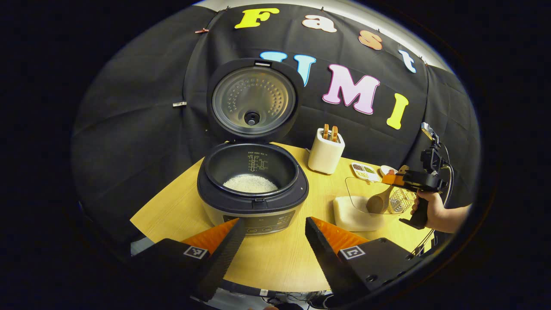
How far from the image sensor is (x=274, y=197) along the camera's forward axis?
22.2cm

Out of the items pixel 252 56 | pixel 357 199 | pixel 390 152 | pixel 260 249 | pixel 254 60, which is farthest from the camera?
pixel 390 152

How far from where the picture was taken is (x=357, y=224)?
11.17 inches

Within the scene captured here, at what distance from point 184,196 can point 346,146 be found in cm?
88.4

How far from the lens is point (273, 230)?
257mm

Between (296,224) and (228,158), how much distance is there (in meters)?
0.27

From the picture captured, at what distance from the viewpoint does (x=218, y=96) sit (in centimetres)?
27.3

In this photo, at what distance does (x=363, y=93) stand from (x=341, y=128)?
30.6 cm

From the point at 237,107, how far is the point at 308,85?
550 mm

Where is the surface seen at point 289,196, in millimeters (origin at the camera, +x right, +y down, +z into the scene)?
(23, 77, 229)

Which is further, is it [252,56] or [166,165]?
[166,165]

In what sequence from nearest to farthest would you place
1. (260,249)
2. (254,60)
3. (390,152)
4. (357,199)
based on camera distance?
(254,60) → (260,249) → (357,199) → (390,152)

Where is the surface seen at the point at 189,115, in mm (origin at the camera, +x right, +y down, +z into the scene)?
(-582, -325, 756)

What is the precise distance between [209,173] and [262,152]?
18.0 cm

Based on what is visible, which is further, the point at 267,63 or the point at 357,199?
the point at 357,199

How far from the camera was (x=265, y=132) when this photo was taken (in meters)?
0.37

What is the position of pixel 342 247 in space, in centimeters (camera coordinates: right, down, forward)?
(5.0, 7.6, 7.3)

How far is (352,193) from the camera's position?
0.47 m

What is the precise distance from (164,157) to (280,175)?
77.4 centimetres

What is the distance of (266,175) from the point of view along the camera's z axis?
1.333 feet

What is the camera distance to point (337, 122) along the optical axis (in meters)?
0.73

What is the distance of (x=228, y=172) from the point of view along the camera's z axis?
1.191 feet

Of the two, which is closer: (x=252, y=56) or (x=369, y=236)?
(x=369, y=236)
